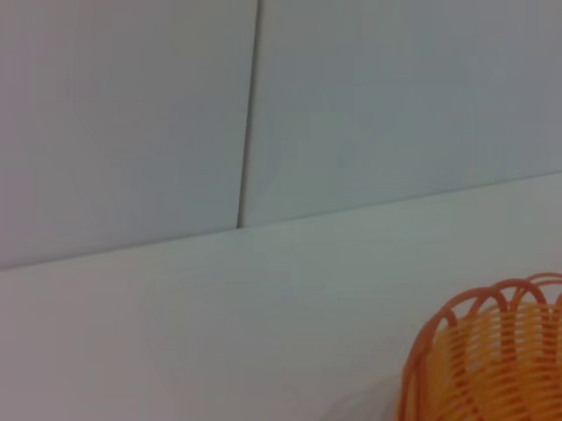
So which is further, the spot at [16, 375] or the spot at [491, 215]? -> Looks like the spot at [491, 215].
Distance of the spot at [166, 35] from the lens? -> About 29.3 centimetres.
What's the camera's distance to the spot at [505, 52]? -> Looks like 42.9 centimetres.
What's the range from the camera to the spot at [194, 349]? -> Close to 28.1 centimetres.
